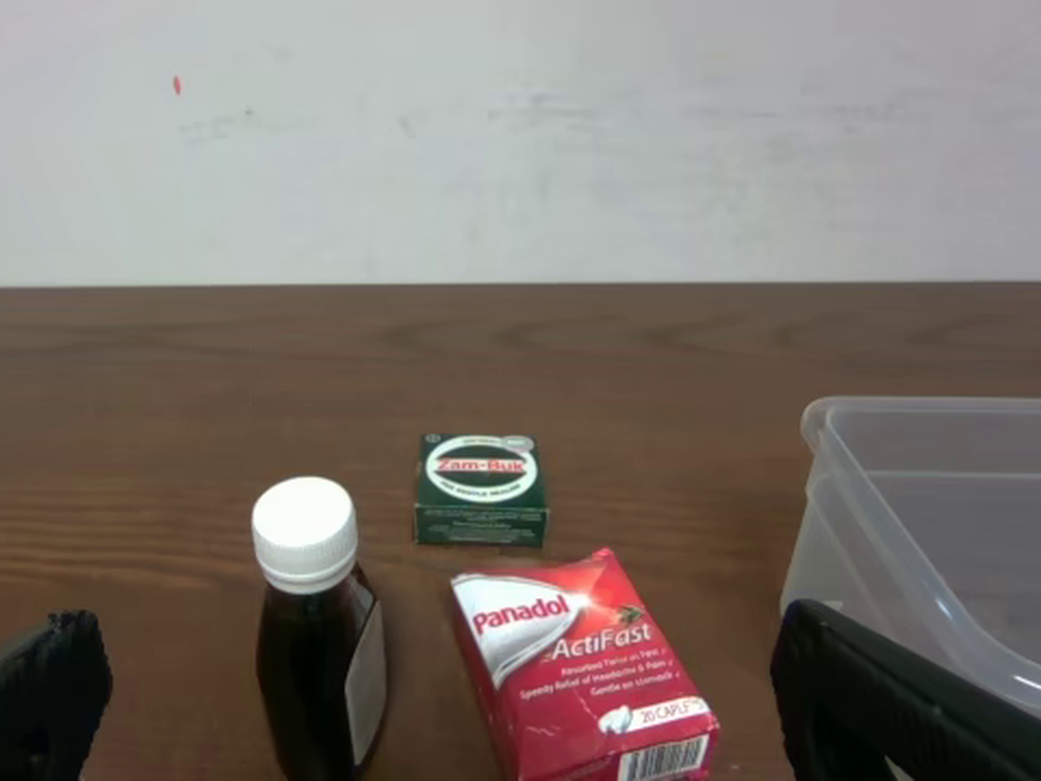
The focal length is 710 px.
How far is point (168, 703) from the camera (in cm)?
27.4
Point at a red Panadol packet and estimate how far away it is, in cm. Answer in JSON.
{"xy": [599, 714], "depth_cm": 22.8}
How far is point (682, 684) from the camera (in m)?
0.236
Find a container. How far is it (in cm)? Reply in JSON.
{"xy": [955, 532], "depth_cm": 27.8}
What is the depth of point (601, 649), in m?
0.249
